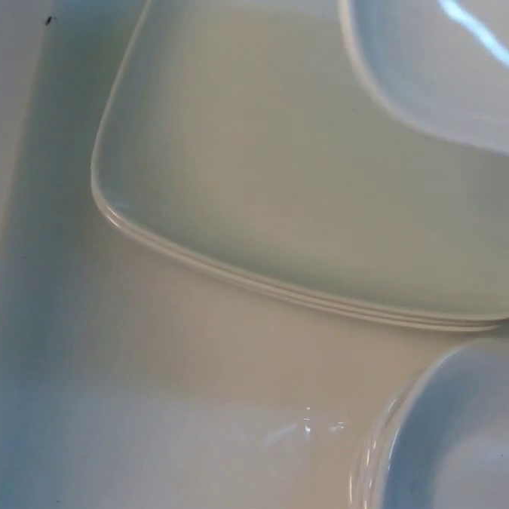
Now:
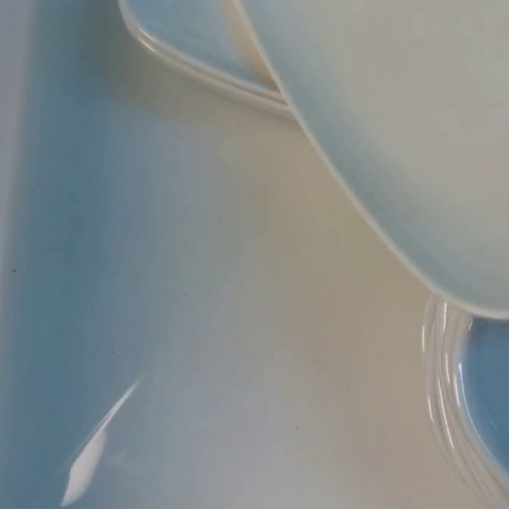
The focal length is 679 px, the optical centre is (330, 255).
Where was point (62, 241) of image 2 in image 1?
[18, 394]
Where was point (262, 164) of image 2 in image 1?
[209, 324]
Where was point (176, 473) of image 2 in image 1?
out of view
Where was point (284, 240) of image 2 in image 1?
[226, 394]
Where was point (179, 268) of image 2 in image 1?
[126, 420]
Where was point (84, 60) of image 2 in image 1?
[54, 231]
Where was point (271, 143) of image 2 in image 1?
[218, 306]
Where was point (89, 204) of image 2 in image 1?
[46, 360]
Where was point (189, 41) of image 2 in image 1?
[150, 219]
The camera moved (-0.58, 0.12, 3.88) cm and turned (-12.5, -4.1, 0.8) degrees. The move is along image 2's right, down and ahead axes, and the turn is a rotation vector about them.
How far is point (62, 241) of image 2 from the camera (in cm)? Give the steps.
In image 1: (18, 394)
Lens distortion: small
Without the rotation = (18, 394) rotated by (12.5, 4.1, -0.8) degrees = (82, 246)
Disparity in x = 82 - 62 = 20 px
Pixels from centre = 82 - 330 = -248 px
Depth = (focal length * move right - pixels from centre * move ahead) / disparity = (679 * (-0.58) - (-248) * 3.88) / 20 = (-393.82 - (-962.24)) / 20 = 568.42 / 20 = 28.4 cm
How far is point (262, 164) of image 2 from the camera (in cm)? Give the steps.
In image 1: (209, 324)
Lens distortion: small
Without the rotation = (209, 324) rotated by (12.5, 4.1, -0.8) degrees = (259, 177)
Disparity in y = 177 - 164 = 13 px
Pixels from centre = 177 - 255 = -78 px
Depth = (focal length * move down - pixels from centre * move ahead) / disparity = (679 * 0.12 - (-78) * 3.88) / 13 = (81.48 - (-302.64)) / 13 = 384.12 / 13 = 29.5 cm
